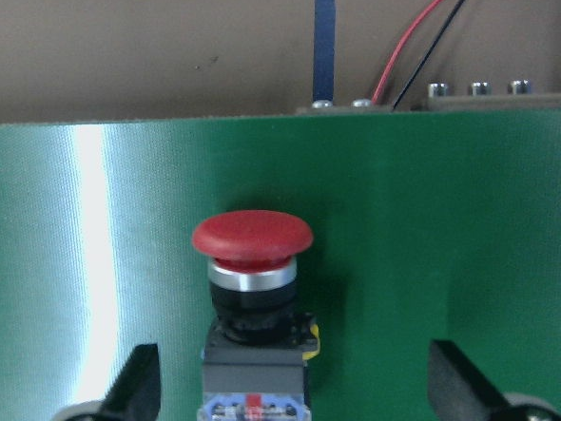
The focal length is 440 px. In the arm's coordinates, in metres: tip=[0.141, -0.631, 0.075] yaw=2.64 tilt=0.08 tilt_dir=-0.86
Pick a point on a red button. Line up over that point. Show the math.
Red button: pixel (242, 238)
Going straight down, the gripper lands at: (291, 353)
Error right in the image ~ -0.015 m
Error up in the image ~ 0.046 m
Image right, in the arm's axes = (cos(yaw), sin(yaw)) = (cos(2.64), sin(2.64)) = (-0.877, 0.481)
Image up, in the arm's axes = (-sin(yaw), cos(yaw)) = (-0.481, -0.877)
Move = error right * image right + error up * image up = -0.015 * (-0.877, 0.481) + 0.046 * (-0.481, -0.877) = (-0.009, -0.048) m
New position = tip + move = (0.141, -0.631) + (-0.009, -0.048) = (0.132, -0.679) m
Distance to move = sqrt((-0.009)**2 + (-0.048)**2) = 0.049 m
Lined up already (within 0.02 m)? 0.049 >= 0.02, so no
